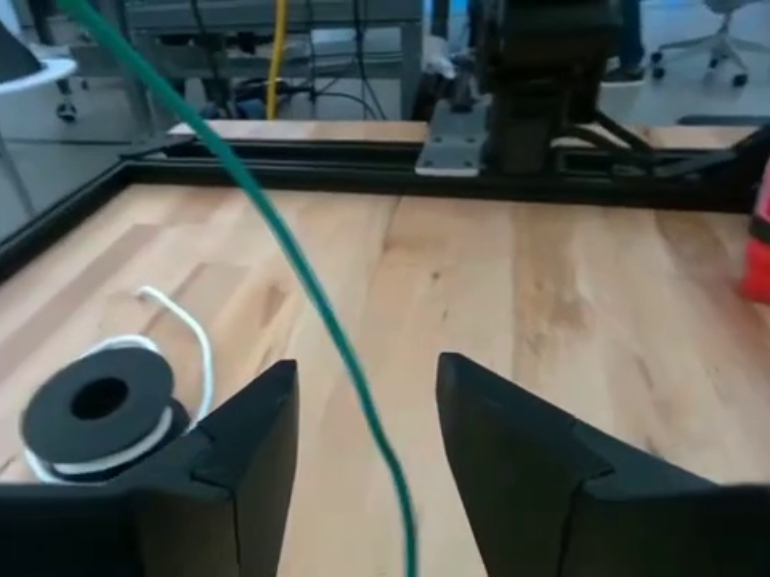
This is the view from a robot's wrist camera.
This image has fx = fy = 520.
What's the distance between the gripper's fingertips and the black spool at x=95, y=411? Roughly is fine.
0.18 m
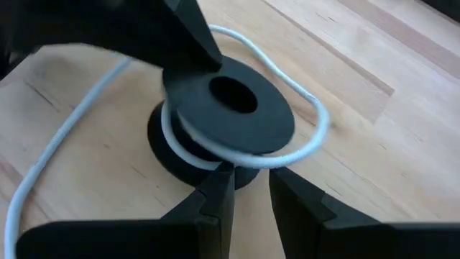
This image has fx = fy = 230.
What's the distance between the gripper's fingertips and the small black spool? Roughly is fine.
0.03 m
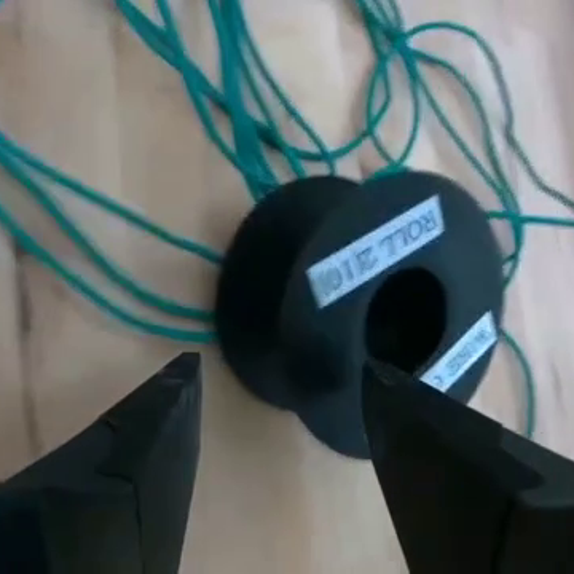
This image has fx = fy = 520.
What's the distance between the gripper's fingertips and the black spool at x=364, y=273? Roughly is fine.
0.03 m
